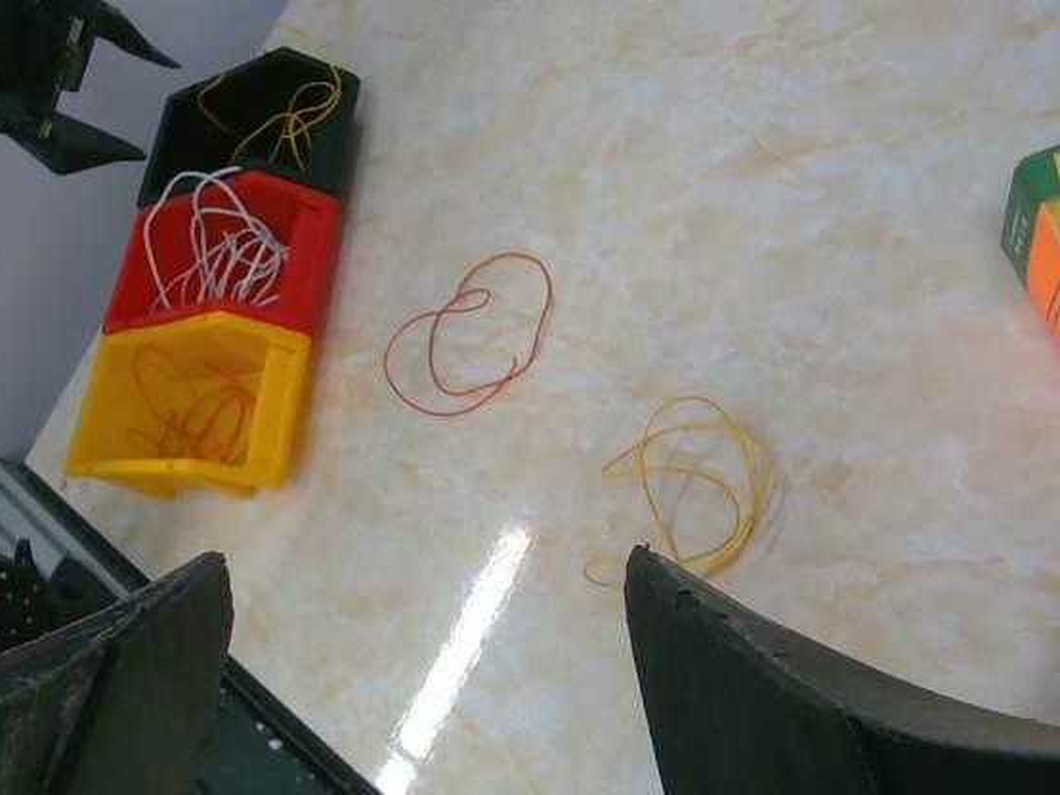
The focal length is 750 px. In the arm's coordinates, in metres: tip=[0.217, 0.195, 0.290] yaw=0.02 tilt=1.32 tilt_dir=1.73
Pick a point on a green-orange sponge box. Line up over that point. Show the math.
Green-orange sponge box: at (1032, 214)
Spot straight below the gripper: (704, 702)
Offset right in the picture ≈ 0.175 m
Offset up in the picture ≈ 0.186 m
Picture right, in the arm's axes = (cos(yaw), sin(yaw)) = (cos(0.02), sin(0.02)) = (1.000, 0.020)
Picture up, in the arm's axes = (-sin(yaw), cos(yaw)) = (-0.020, 1.000)
Move = offset right × picture right + offset up × picture up = 0.175 × (1.000, 0.020) + 0.186 × (-0.020, 1.000) = (0.171, 0.190) m
Target = tip + move = (0.217, 0.195) + (0.171, 0.190) = (0.388, 0.385) m
Length of the move = √(0.171² + 0.190²) = 0.256 m
Already lined up (within 0.02 m)? 0.256 ≥ 0.02, so no
